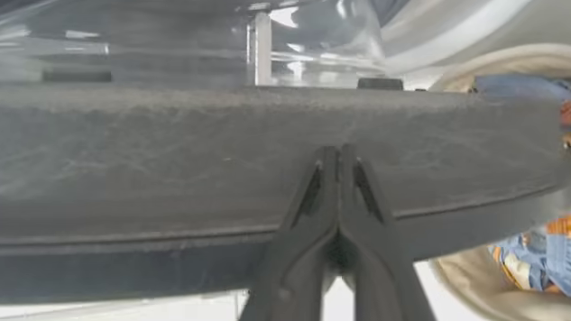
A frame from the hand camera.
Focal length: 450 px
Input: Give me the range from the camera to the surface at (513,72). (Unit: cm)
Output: roughly 37.8 centimeters
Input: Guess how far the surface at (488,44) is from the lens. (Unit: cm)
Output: roughly 37.5 centimeters
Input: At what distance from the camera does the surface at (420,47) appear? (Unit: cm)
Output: roughly 42.3 centimeters
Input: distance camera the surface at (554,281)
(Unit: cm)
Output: roughly 41.0 centimeters
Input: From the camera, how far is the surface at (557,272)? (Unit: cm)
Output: roughly 39.8 centimeters
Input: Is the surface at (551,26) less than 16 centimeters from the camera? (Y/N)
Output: N
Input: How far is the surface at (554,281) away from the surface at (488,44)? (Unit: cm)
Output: roughly 23.2 centimeters
